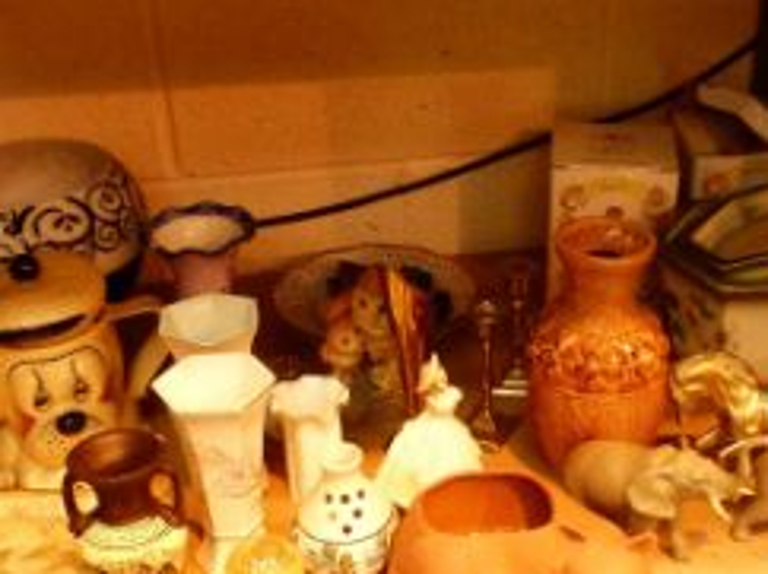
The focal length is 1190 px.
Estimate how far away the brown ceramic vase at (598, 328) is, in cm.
75.8
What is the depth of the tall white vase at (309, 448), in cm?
72.5
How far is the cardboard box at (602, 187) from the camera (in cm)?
88.7
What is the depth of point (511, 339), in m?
0.912
